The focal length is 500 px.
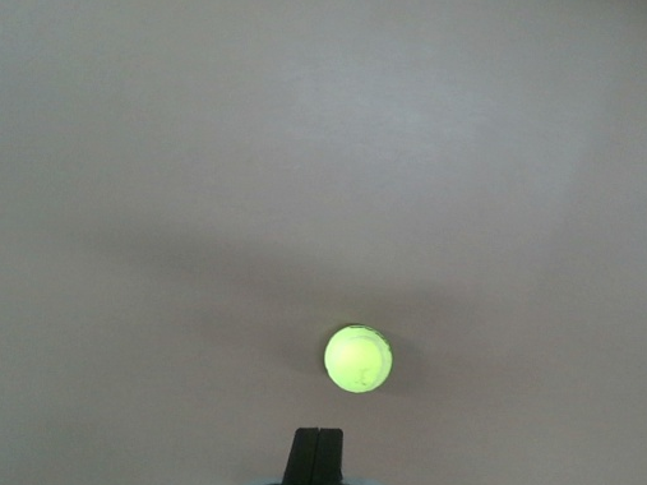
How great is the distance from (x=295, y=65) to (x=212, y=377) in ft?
1.070

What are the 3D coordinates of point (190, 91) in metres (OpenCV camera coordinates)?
(-0.127, -0.145, 0.489)

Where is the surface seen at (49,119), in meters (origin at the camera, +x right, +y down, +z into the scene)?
(-0.266, -0.119, 0.498)

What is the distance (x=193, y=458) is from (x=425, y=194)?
37.6 cm

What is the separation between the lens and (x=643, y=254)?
488 millimetres

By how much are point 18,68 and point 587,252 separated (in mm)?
587

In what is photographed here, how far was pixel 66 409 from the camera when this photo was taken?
53.2 cm

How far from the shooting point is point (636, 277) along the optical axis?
1.612 feet

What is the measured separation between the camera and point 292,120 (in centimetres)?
48.9

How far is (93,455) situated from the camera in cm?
53.6

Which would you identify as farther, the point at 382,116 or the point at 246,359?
the point at 246,359

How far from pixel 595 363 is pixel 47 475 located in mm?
607

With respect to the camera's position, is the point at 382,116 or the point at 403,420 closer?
the point at 382,116

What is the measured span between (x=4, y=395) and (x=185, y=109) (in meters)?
0.360

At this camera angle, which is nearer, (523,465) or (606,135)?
(606,135)

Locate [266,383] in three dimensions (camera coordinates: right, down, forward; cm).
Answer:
(-6.0, 15.0, 52.0)

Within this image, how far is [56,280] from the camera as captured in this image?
1.695 ft

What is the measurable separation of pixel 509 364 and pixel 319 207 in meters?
0.258

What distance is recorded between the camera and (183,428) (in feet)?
1.737

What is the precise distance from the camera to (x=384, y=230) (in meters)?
0.497

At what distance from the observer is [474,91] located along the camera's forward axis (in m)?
0.478
